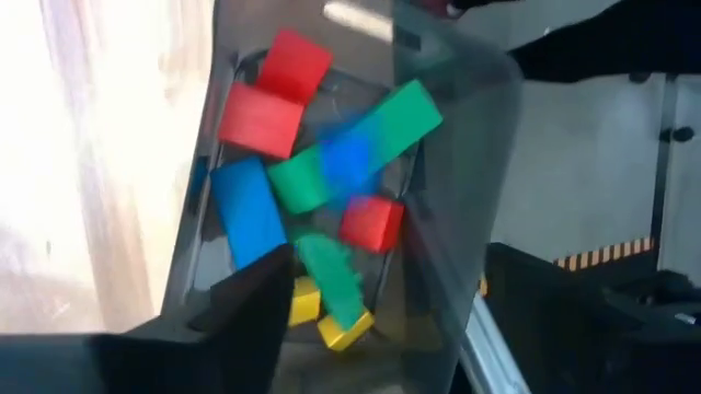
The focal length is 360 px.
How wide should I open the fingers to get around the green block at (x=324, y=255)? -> approx. 2.3 centimeters
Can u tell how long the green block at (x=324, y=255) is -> approx. 6.3 centimeters
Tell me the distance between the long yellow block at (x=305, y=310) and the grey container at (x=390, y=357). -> approx. 7.5 centimeters
